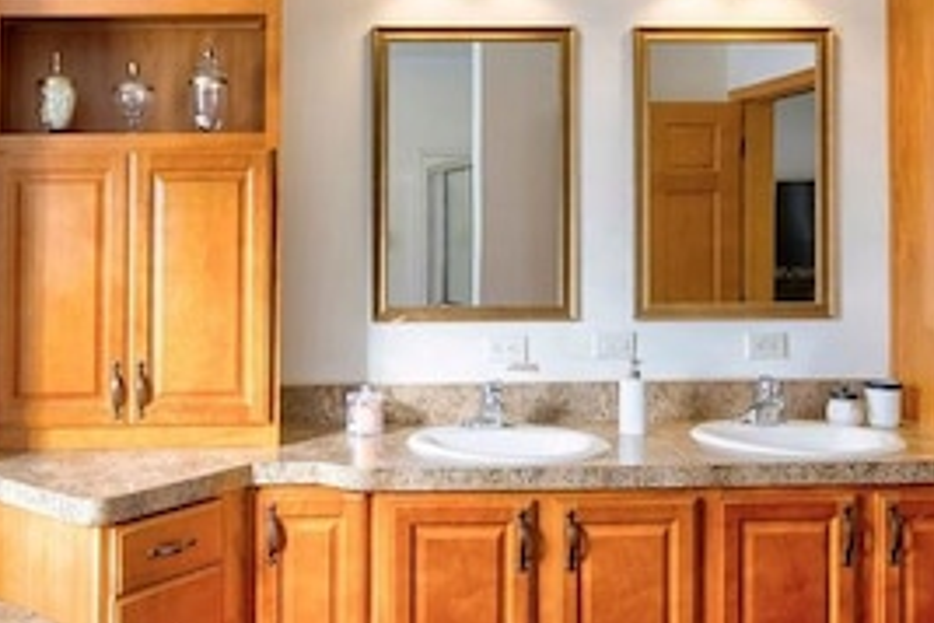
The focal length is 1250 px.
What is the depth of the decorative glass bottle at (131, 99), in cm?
321.2
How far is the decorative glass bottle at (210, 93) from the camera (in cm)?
322.9
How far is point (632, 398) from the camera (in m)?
3.375
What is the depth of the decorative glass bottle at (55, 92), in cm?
313.3
